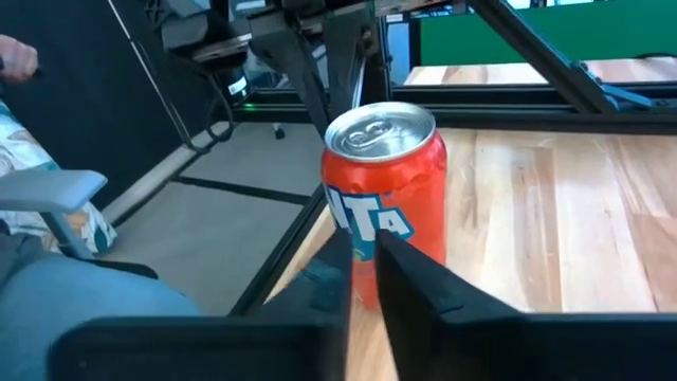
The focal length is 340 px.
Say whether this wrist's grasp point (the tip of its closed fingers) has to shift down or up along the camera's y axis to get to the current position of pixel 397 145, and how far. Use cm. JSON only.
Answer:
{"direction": "up", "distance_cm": 3.7}

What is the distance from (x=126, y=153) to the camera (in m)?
2.06

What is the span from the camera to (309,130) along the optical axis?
226.1cm

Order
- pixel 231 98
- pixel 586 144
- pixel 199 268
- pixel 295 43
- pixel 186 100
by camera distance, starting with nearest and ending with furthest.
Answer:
pixel 295 43
pixel 586 144
pixel 231 98
pixel 199 268
pixel 186 100

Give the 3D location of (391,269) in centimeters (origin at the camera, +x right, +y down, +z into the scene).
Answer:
(1.3, 1.9, 8.0)

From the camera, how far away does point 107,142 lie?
1.95 metres

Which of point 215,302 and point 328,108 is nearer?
point 328,108

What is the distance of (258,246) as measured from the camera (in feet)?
4.87

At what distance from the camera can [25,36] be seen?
5.258 ft

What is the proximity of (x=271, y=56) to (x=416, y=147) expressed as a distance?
0.10 m

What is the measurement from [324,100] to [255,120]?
1.068 ft

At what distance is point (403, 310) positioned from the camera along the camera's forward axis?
0.07 metres

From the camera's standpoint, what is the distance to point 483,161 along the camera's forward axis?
329 mm

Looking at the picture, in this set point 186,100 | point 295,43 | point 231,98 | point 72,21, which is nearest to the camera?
point 295,43

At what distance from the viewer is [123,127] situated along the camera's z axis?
204.4 centimetres

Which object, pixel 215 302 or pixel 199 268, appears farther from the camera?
pixel 199 268

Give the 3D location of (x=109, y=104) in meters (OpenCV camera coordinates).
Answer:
(-1.310, -0.470, 1.967)

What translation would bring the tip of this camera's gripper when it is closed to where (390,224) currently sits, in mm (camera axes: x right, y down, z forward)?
(16, 0, 55)

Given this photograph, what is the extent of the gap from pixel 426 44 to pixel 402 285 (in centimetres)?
140.4

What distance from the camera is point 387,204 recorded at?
158 millimetres

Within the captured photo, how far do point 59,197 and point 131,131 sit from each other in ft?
5.66

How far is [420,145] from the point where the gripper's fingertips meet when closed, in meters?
0.06

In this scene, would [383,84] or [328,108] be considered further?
[383,84]

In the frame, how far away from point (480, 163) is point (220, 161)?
2.04m

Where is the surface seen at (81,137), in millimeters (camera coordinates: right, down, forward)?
(-1362, -260, 1822)

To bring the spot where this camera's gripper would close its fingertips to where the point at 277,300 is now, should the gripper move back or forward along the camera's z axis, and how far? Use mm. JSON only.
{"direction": "back", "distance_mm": 46}

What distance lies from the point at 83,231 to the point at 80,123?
2.142 ft
